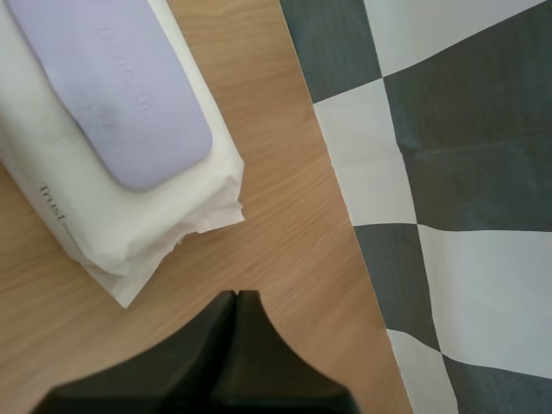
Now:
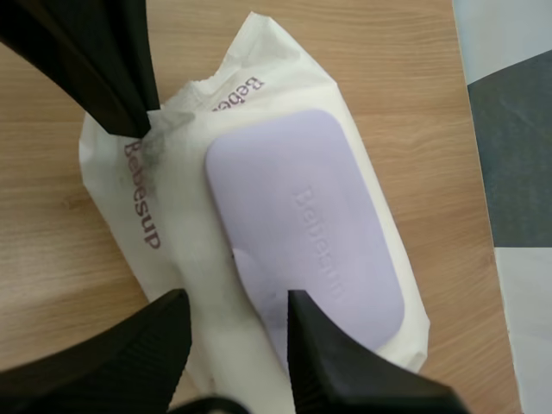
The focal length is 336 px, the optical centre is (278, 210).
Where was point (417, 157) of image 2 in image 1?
[228, 27]
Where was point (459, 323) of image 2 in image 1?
[292, 165]
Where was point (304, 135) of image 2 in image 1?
out of view
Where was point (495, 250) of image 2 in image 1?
[314, 106]
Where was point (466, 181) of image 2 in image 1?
[278, 48]
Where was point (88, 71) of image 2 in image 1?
out of view
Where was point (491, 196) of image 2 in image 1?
[302, 60]
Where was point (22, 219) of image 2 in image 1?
out of view
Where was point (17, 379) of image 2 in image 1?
on the gripper
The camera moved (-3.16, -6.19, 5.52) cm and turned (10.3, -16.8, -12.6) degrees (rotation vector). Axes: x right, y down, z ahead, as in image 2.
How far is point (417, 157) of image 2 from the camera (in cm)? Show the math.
Match in image 1: (228, 27)
Lens distortion: small
With the camera's turn undone = (228, 27) rotated by (-10.3, 16.8, 12.6) degrees = (359, 101)
Disparity in x = 359 - 417 = -58 px
Pixels from centre = 359 - 278 = 81 px
Depth = (focal length * move right - pixels from centre * move ahead) / disparity = (336 * (-3.16) - 81 * 5.52) / (-58) = (-1061.76 - 447.12) / (-58) = -1508.88 / (-58) = 26.0 cm
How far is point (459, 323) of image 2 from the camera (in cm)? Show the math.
Match in image 1: (292, 165)
Lens distortion: small
With the camera's turn undone = (292, 165) rotated by (-10.3, 16.8, 12.6) degrees = (397, 240)
Disparity in y = 240 - 323 = -83 px
Pixels from centre = 240 - 210 = 30 px
Depth = (focal length * move down - pixels from centre * move ahead) / disparity = (336 * (-6.19) - 30 * 5.52) / (-83) = (-2079.84 - 165.6) / (-83) = -2245.44 / (-83) = 27.1 cm
